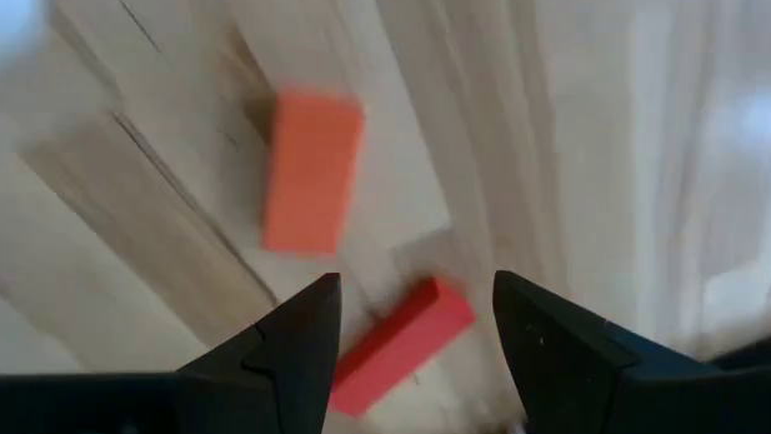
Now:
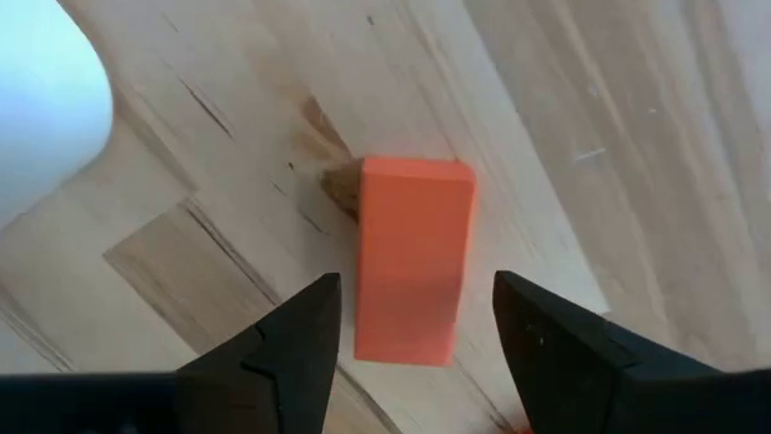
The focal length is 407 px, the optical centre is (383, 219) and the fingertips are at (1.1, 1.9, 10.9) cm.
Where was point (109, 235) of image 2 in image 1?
[24, 134]
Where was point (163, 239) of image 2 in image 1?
[86, 142]
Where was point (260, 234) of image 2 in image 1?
[182, 144]
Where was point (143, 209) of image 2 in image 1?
[64, 113]
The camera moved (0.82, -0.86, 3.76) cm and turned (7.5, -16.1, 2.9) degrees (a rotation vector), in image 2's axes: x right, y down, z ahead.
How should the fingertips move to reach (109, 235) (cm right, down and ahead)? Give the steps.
In image 1: (24, 134)
Lens distortion: small
Corrected for the turn = (24, 134) rotated by (-7.5, 16.1, -2.9) degrees = (192, 211)
Parallax in x = 192 − 109 = 83 px
Pixels from centre = 192 − 383 = -191 px
Depth = (focal length × move right − pixels from centre × move ahead) ÷ parallax = (407 × 0.82 − (-191) × 3.76) ÷ 83 = (333.74 − (-718.16)) ÷ 83 = 1051.9 ÷ 83 = 12.7 cm
Right of the camera ≈ -8.7 cm
Down from the camera ≈ 0.5 cm
From the fingertips = (right, down, depth) − fingertips = (-8.7, 0.5, 12.7) − (1.1, 1.9, 10.9) = (-9.8, -1.4, 1.8) cm
Between the fingers? no
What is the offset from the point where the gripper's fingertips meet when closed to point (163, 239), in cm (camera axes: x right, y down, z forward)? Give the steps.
In image 1: (86, 142)
Lens distortion: small
Corrected for the turn = (86, 142) rotated by (-7.5, 16.1, -2.9) degrees = (236, 213)
Parallax in x = 236 − 163 = 73 px
Pixels from centre = 236 − 383 = -147 px
Depth = (focal length × move right − pixels from centre × move ahead) ÷ parallax = (407 × 0.82 − (-147) × 3.76) ÷ 73 = (333.74 − (-552.72)) ÷ 73 = 886.46 ÷ 73 = 12.1 cm
Right of the camera = (x − centre x) × depth ÷ focal length = (163 − 383) × 12.1 ÷ 407 = -6.5 cm
Down from the camera = (y − centre y) × depth ÷ focal length = (239 − 219) × 12.1 ÷ 407 = 0.6 cm
From the fingertips = (right, down, depth) − fingertips = (-6.5, 0.6, 12.1) − (1.1, 1.9, 10.9) = (-7.6, -1.3, 1.2) cm
Between the fingers? no
